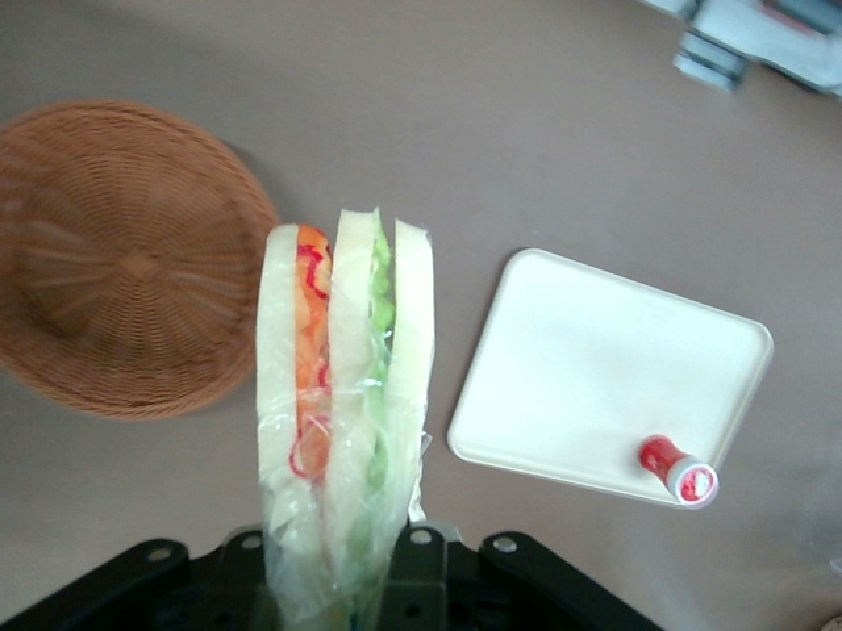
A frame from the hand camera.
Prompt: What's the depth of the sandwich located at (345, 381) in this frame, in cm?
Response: The distance between the lens and the sandwich located at (345, 381) is 11.7 centimeters.

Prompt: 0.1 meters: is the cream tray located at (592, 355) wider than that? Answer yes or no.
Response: Yes

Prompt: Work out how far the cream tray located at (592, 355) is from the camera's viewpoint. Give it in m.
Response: From the viewpoint of this photo, the cream tray located at (592, 355) is 0.624 meters away.

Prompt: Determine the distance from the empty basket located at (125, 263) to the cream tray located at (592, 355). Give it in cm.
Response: The 3D distance between the empty basket located at (125, 263) and the cream tray located at (592, 355) comes to 52.6 centimeters.

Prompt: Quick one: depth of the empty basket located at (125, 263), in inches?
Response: The camera sees the empty basket located at (125, 263) at a depth of 19.8 inches.

